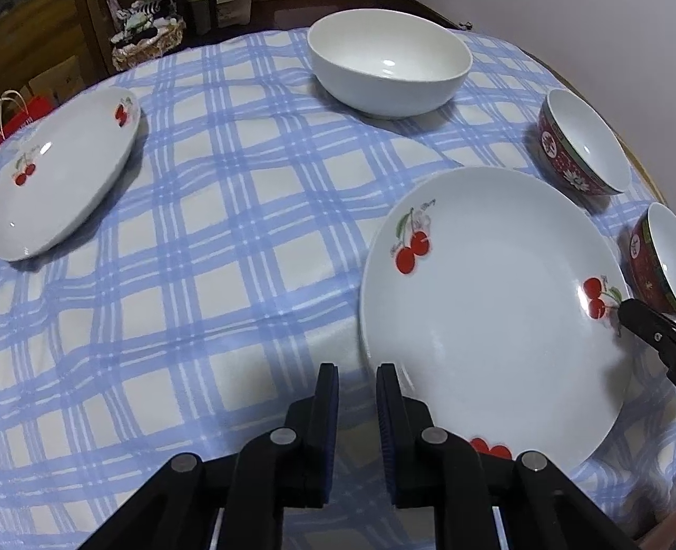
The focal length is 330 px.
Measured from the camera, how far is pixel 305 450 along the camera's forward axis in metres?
0.072

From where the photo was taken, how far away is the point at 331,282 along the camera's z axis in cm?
17.9

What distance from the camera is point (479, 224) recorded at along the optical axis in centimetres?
19.3

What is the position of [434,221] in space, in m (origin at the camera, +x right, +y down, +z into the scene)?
(0.056, -0.032, 0.183)

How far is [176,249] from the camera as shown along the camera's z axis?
182 millimetres

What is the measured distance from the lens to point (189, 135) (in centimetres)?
21.6

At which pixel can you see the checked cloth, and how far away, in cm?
[177, 290], 17.3 cm

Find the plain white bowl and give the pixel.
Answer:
(388, 73)

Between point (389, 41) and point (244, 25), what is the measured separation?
1374mm

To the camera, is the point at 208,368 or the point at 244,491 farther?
the point at 208,368

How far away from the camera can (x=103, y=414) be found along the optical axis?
0.131 m

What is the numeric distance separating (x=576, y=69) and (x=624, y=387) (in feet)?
4.199

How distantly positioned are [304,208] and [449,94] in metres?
0.146

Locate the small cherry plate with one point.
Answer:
(61,173)

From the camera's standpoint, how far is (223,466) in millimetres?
69

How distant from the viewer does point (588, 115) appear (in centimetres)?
22.6

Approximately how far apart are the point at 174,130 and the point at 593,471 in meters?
0.396

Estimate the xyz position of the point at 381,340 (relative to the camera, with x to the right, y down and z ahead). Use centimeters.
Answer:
(2.1, 3.1, 15.2)

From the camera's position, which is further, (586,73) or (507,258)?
(586,73)

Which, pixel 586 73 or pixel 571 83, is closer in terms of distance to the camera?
pixel 586 73
